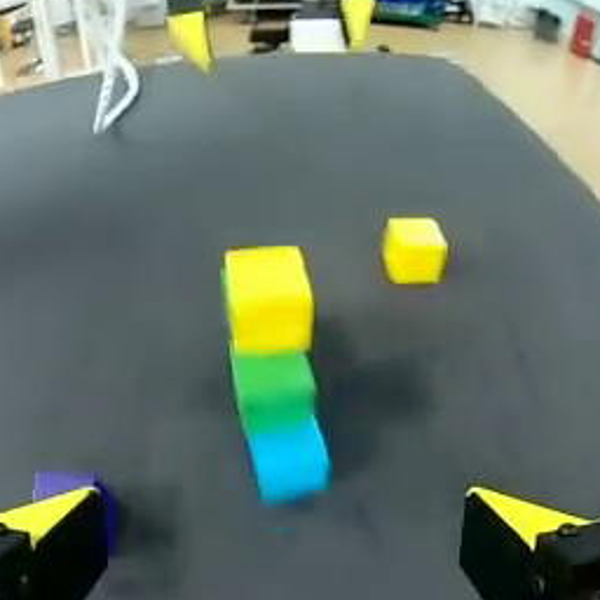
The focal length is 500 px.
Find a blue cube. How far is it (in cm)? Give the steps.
Pixel: (289, 455)
Edge pixels: (256, 471), (327, 452)
Size in pixels = sqrt((327 - 256)^2 + (471 - 452)^2) = 73 px
True size: about 3.1 cm
Distance from the camera = focal length * true size / size in pixels = 500 * 3.1 / 73 = 21.2 cm
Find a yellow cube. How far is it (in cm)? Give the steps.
Pixel: (268, 287)
Edge pixels: (264, 249), (273, 352)
Size in pixels = sqrt((273 - 264)^2 + (352 - 249)^2) = 103 px
True size: about 4.1 cm
Distance from the camera = focal length * true size / size in pixels = 500 * 4.1 / 103 = 19.9 cm
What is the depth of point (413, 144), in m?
0.45
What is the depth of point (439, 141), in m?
0.46
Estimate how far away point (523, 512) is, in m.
0.08
